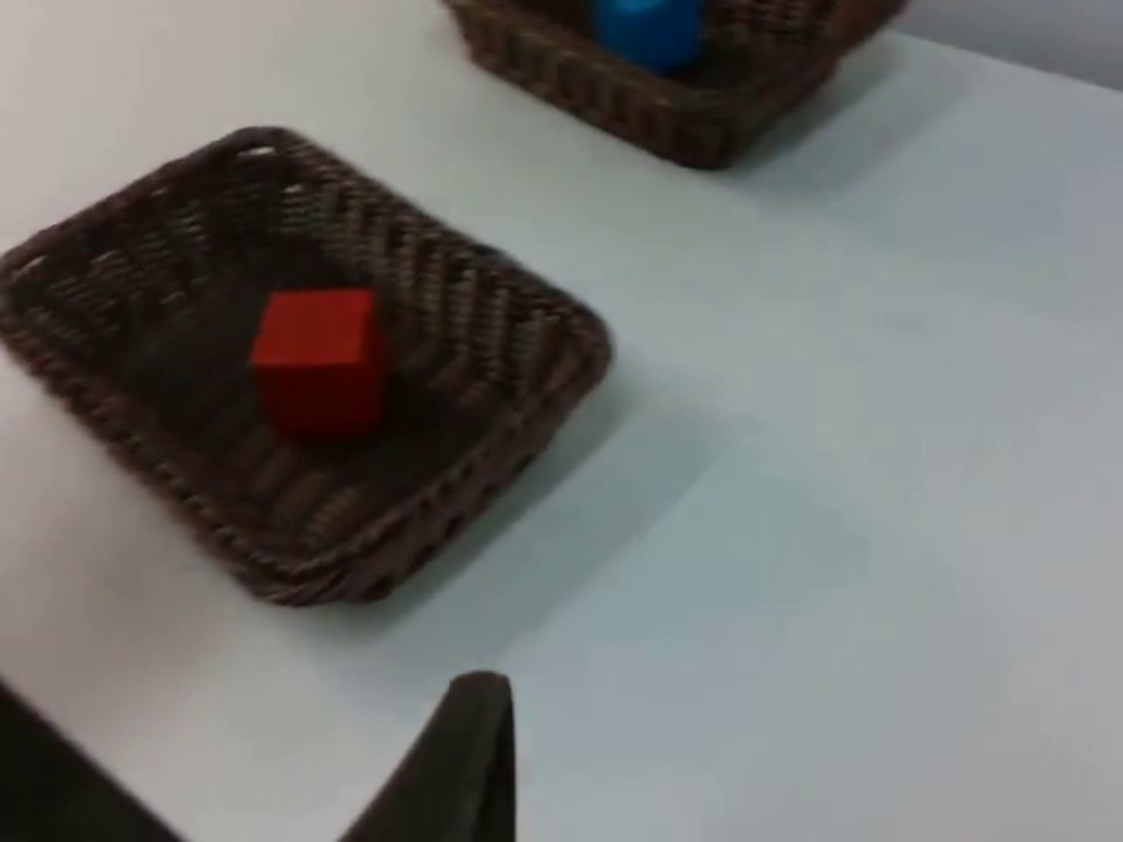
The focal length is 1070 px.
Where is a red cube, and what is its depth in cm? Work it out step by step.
Position in the image: (318, 360)
Endpoints: (315, 289), (321, 438)
Span in pixels = √((321 - 315)² + (438 - 289)²) = 149 px
Real span ≈ 7.1 cm
Distance = focal length × real span / span in pixels = 1070 × 7.1 / 149 = 51.0 cm
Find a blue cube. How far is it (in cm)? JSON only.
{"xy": [648, 28], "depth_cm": 66.9}
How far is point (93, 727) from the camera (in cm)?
43.6
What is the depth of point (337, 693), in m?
0.44
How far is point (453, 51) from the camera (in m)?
0.77
